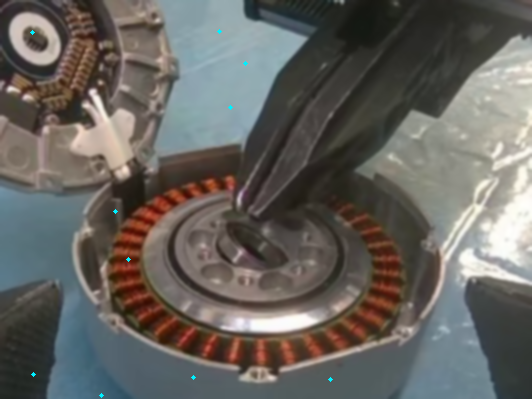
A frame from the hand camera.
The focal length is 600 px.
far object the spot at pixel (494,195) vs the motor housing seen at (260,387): the spot at pixel (494,195)
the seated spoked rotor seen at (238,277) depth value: 145 mm
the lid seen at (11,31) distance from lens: 158 mm
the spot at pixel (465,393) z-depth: 157 mm
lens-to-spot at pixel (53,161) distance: 154 mm
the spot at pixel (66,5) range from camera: 174 mm
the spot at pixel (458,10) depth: 162 mm
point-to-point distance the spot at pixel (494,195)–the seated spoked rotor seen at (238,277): 134 mm
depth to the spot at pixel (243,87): 308 mm
